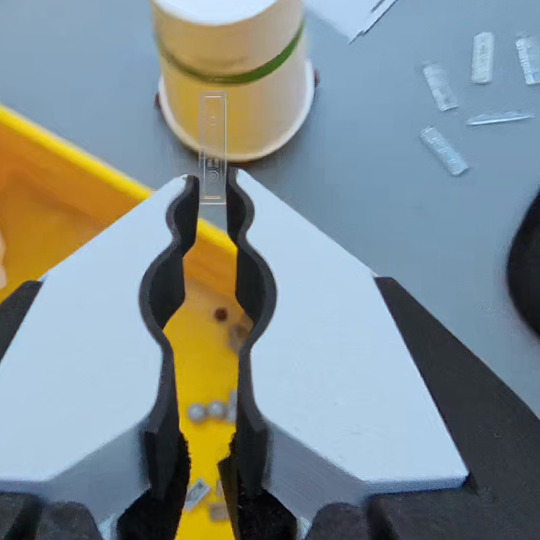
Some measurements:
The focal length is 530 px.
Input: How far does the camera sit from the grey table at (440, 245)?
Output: 12.0 inches.
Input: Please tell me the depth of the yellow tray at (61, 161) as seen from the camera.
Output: 8.5 inches.
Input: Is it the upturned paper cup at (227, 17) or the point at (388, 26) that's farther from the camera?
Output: The point at (388, 26).
